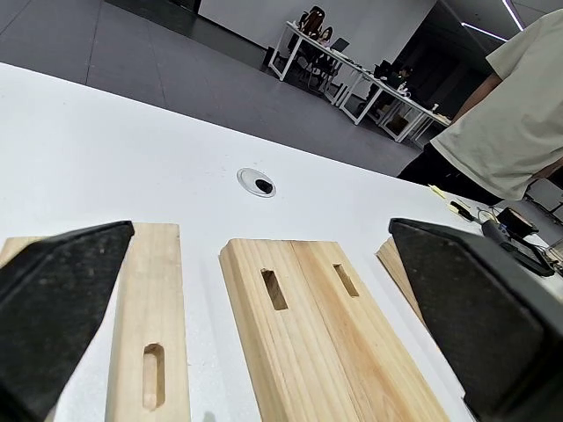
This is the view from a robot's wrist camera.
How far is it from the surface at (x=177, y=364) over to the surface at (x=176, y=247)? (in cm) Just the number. 8.7
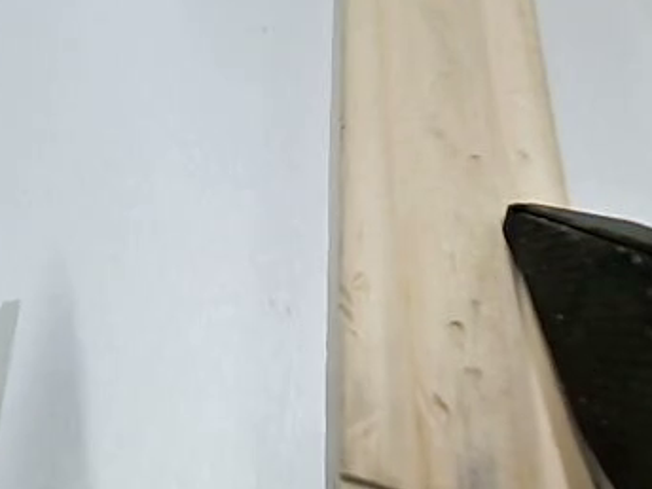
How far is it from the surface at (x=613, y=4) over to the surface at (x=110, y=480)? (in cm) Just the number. 15.9
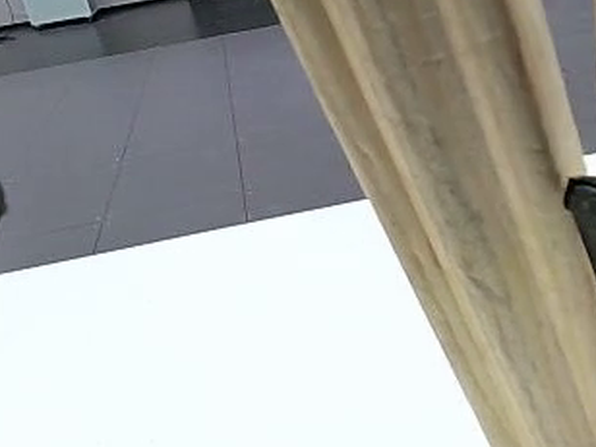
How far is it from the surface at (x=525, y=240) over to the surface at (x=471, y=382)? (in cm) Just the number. 5.4
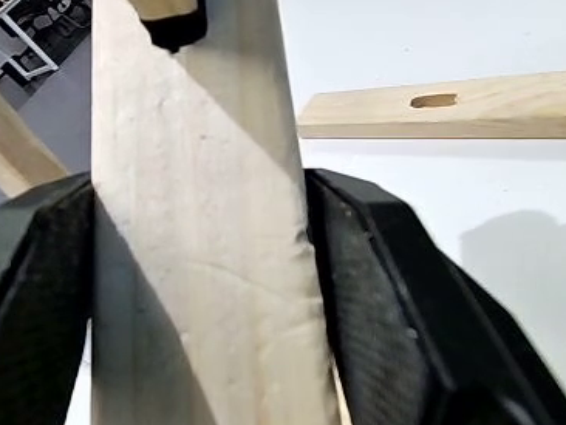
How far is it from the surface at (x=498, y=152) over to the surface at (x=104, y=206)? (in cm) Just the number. 29.3
